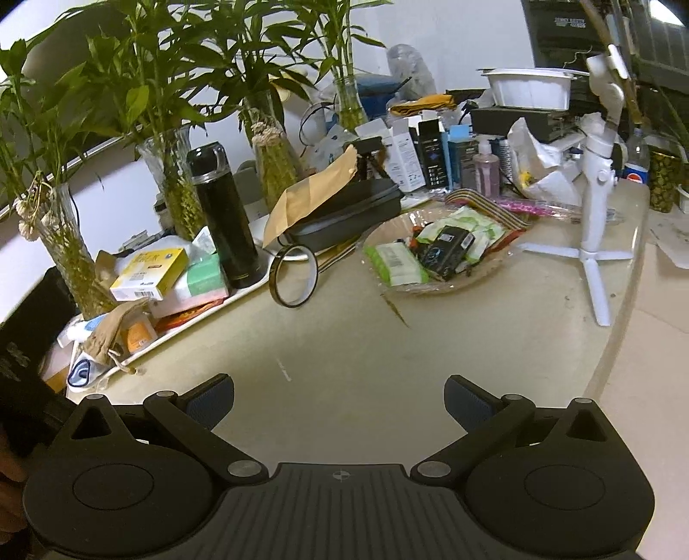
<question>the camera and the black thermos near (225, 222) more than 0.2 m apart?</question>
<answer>yep</answer>
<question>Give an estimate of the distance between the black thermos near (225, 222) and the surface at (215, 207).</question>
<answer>0.028 m</answer>
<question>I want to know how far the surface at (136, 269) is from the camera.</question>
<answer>0.450 m</answer>
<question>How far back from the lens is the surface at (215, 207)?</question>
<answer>0.451 m</answer>
